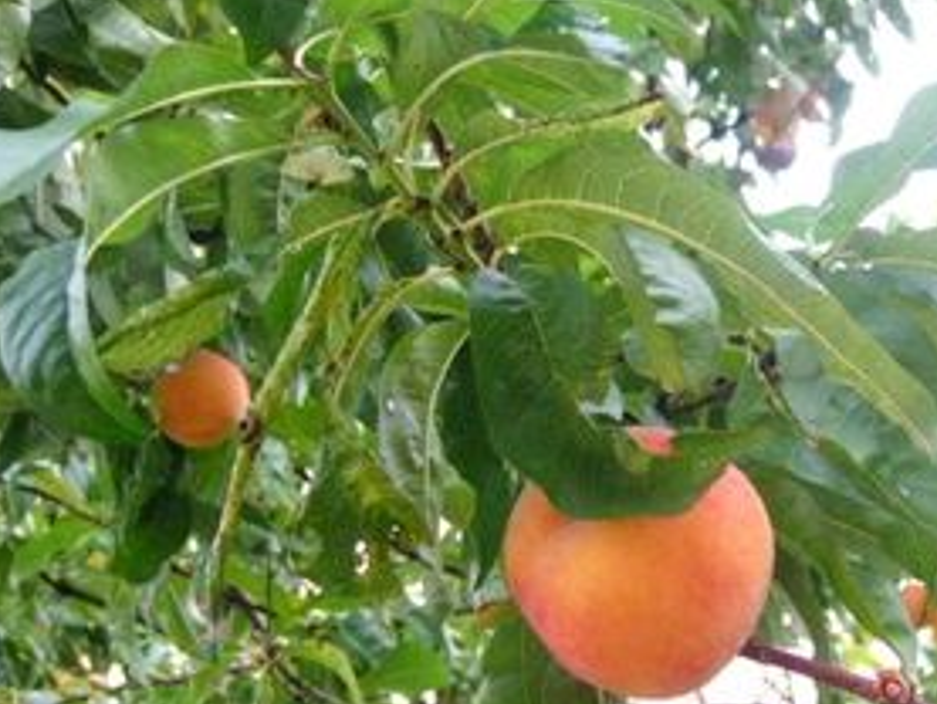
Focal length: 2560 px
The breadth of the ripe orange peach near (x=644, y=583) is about 6.8cm.
